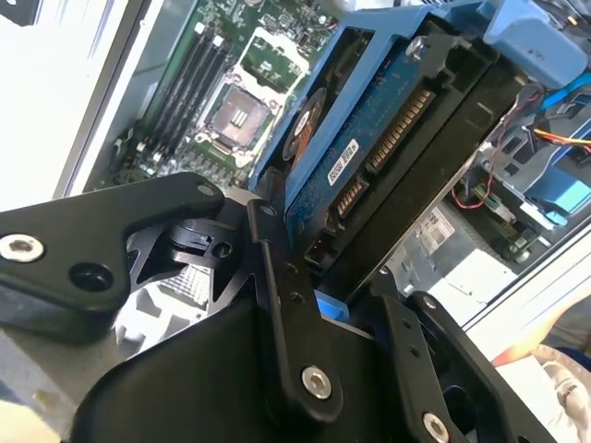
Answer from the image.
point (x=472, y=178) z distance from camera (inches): 15.8
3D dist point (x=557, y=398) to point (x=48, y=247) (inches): 44.3
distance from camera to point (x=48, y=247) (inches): 2.7
